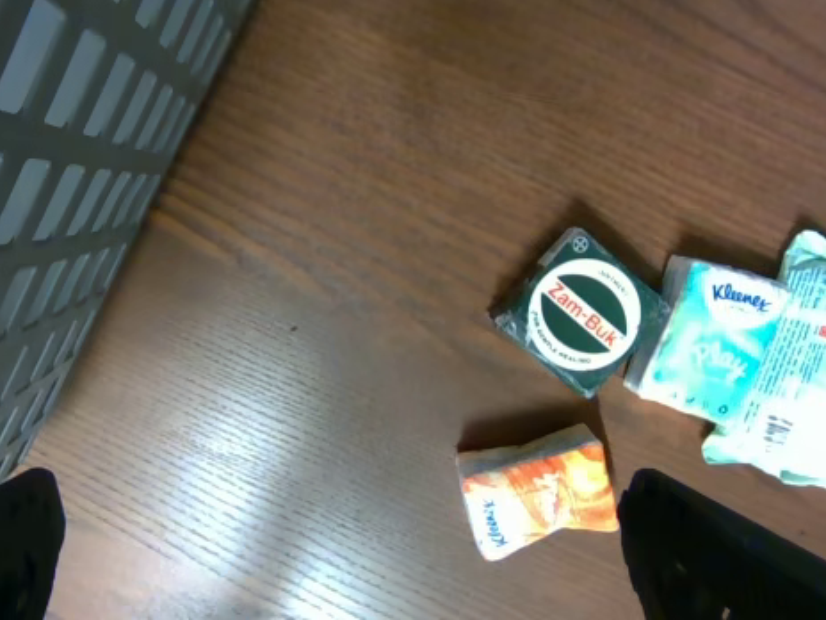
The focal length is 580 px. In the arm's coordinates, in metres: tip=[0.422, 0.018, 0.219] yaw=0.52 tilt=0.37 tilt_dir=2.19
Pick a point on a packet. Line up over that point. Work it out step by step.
Packet: at (534, 485)
Going straight down, the gripper lands at: (349, 325)
Offset right in the image: about 0.094 m
Offset up in the image: about -0.075 m
Image right, in the arm's axes = (cos(yaw), sin(yaw)) = (cos(0.52), sin(0.52)) = (0.868, 0.497)
Image up, in the arm's axes = (-sin(yaw), cos(yaw)) = (-0.497, 0.868)
Move = offset right * image right + offset up * image up = 0.094 * (0.868, 0.497) + (-0.075) * (-0.497, 0.868) = (0.119, -0.018) m
Target = tip + move = (0.422, 0.018) + (0.119, -0.018) = (0.541, 0.000) m
Length of the move = sqrt(0.119^2 + (-0.018)^2) = 0.120 m
Lined up already (within 0.02 m)? 0.120 >= 0.02, so no
